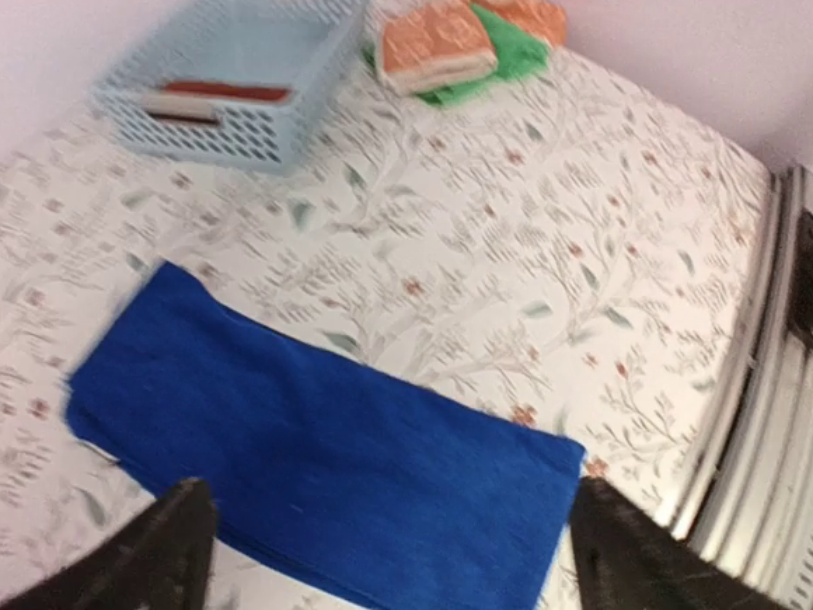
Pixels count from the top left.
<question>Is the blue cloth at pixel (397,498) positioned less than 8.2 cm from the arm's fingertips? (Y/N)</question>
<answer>N</answer>
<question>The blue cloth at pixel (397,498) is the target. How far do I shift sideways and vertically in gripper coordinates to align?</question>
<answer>right by 0.3 cm, down by 14.7 cm</answer>
